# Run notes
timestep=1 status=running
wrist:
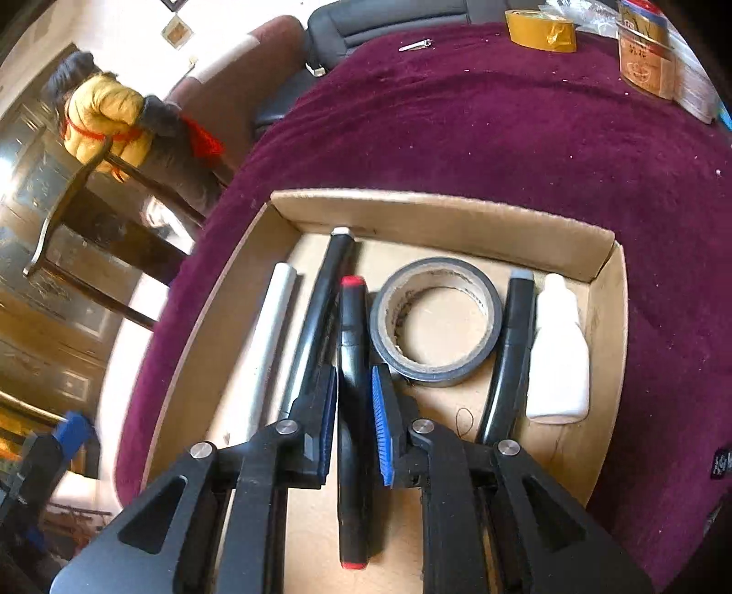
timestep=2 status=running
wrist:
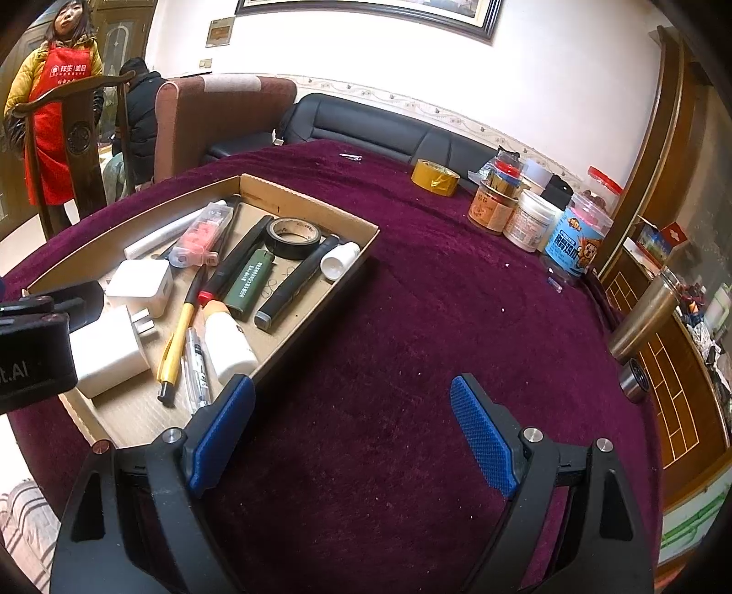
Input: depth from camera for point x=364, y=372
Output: 19.8 centimetres.
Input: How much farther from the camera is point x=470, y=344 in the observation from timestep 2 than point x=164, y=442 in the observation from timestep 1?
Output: 11.1 centimetres.
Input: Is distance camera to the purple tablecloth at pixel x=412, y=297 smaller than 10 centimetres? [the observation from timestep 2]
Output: No.
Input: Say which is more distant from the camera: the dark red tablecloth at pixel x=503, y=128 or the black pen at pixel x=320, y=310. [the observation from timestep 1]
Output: The dark red tablecloth.
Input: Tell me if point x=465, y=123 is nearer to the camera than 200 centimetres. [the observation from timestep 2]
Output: Yes.
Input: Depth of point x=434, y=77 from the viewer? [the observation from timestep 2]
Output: 121.7 centimetres.
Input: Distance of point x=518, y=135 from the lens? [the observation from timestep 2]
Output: 123.0 centimetres.
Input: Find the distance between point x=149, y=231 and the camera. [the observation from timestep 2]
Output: 22.6 centimetres.
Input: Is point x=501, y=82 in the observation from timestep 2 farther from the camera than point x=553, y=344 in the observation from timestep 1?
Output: Yes.
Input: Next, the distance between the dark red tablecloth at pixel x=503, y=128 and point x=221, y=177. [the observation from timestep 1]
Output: 127.5 centimetres.
